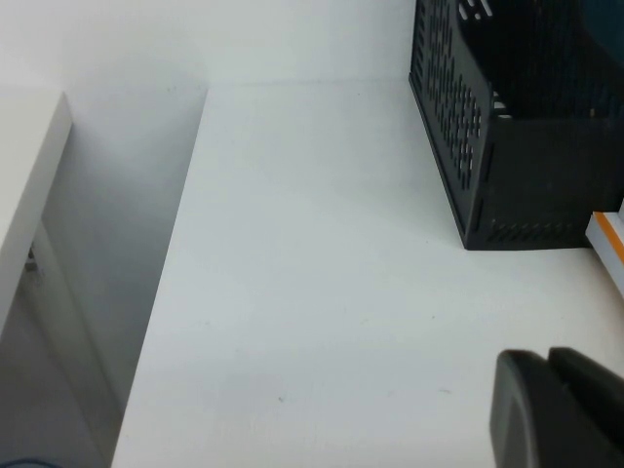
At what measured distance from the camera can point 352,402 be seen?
0.299 m

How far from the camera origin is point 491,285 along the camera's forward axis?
0.364 m

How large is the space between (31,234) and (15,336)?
0.280 meters

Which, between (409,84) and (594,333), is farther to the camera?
(409,84)

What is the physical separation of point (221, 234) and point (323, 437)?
172 millimetres

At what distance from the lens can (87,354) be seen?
75.4cm

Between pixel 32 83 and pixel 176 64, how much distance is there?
14.3cm

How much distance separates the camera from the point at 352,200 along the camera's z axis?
1.429ft

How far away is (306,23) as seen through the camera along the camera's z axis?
0.552 m

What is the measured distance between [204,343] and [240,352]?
0.86 inches

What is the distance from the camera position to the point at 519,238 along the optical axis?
0.386m

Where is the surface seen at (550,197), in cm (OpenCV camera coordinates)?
(15.0, -2.8, 36.8)

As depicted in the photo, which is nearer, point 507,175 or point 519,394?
point 519,394

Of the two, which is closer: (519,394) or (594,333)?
(519,394)

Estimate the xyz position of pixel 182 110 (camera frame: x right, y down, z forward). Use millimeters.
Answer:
(-128, -134, 602)

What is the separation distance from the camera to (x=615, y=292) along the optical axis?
0.358 meters

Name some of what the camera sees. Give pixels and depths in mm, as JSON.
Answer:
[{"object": "orange-edged book", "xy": [610, 243], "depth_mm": 355}]

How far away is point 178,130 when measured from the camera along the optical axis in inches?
24.21
